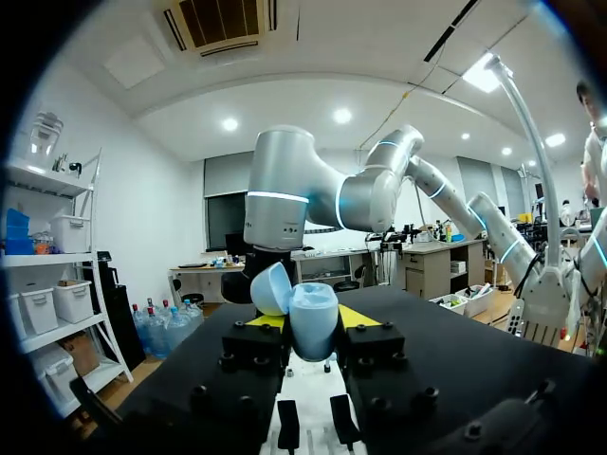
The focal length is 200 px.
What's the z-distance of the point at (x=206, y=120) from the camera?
184.2 cm.

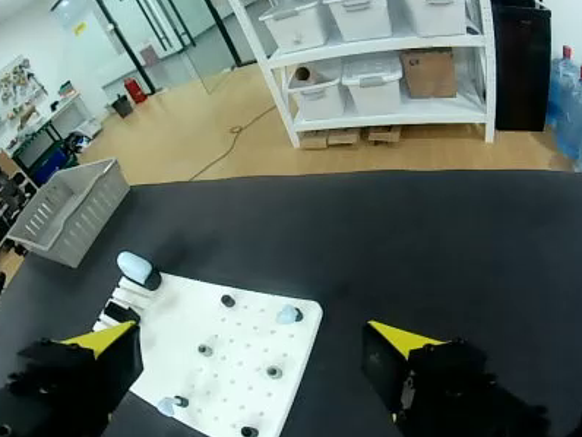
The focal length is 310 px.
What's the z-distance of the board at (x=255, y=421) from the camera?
22.7 cm.

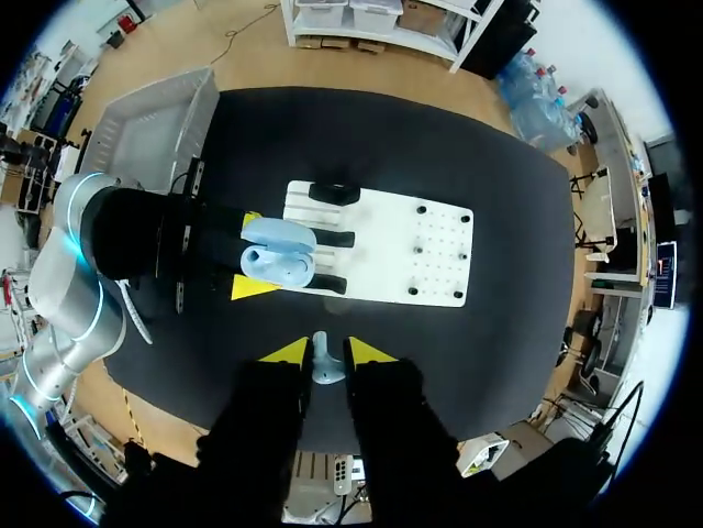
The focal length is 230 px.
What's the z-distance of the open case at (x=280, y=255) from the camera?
14.6 cm.

